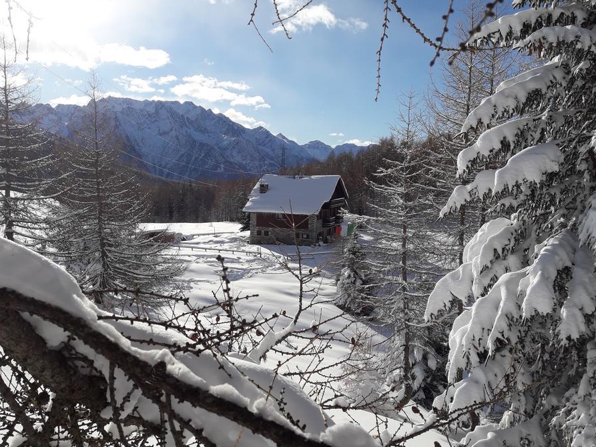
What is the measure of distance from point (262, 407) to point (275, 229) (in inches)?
1319

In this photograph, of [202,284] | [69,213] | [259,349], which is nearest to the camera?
[259,349]

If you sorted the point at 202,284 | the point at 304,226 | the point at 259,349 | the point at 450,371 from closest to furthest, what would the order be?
1. the point at 259,349
2. the point at 450,371
3. the point at 202,284
4. the point at 304,226

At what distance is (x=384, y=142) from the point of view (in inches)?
1528

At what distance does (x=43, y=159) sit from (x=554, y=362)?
619 inches

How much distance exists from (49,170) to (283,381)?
15614mm

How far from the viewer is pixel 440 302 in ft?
18.5

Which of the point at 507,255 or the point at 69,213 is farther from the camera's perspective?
the point at 69,213

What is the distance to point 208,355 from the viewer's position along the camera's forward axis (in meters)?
1.71

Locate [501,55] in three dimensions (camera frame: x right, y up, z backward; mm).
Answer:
(6684, 5531, -12026)

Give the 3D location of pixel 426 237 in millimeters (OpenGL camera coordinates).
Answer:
(4933, -532, -14020)

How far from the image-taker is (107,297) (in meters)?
12.9

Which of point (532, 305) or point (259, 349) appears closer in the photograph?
point (259, 349)

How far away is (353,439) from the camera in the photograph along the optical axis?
1.09 metres

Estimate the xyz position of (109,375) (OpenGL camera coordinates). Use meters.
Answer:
(-0.65, -0.52, -1.23)

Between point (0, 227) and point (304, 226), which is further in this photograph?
point (304, 226)

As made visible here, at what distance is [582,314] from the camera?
4.45 m

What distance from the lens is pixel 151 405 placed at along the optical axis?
4.89ft

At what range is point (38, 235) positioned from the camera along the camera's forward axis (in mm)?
13054

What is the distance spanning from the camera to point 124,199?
14.9m

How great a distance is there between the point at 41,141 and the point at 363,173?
51949 millimetres

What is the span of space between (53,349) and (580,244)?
554 cm

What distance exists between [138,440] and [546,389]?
19.7ft
